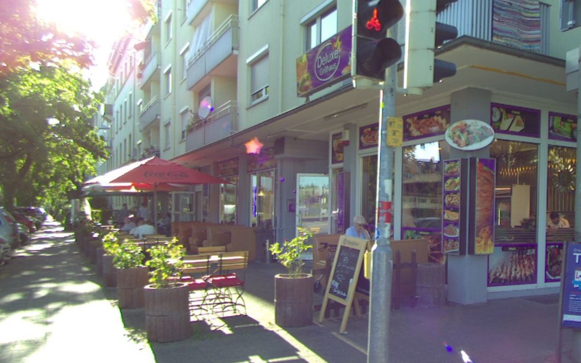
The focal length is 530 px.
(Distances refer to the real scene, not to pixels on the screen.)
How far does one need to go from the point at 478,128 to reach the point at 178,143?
20.2 m

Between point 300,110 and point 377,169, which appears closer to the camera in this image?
point 300,110

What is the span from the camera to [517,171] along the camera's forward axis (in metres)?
14.6

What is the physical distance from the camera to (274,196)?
15101 millimetres

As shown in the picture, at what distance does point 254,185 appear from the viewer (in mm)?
17212

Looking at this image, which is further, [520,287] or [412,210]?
[412,210]

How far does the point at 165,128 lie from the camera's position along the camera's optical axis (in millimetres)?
29636

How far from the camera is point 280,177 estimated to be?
46.1 ft

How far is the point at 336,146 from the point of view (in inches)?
466

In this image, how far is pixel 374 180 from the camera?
11349 mm

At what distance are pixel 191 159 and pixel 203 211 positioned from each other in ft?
11.9

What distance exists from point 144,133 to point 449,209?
30.8 meters

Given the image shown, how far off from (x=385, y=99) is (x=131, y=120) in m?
39.9

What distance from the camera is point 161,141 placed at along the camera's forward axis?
1179 inches

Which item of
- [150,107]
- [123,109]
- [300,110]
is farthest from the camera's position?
[123,109]

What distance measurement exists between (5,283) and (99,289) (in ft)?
8.06

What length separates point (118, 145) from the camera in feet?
164

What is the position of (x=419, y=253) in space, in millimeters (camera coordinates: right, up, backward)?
(2104, -1127, -8438)

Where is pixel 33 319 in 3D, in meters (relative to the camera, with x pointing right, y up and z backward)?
(-3.49, -1.82, -7.36)

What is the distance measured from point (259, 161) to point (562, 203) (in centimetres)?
4501

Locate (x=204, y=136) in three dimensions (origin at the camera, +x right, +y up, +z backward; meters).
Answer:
(-3.26, 1.65, -20.66)

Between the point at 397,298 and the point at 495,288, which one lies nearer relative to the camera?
the point at 397,298

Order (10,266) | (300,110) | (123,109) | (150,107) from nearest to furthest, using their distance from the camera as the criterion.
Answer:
(300,110)
(10,266)
(150,107)
(123,109)
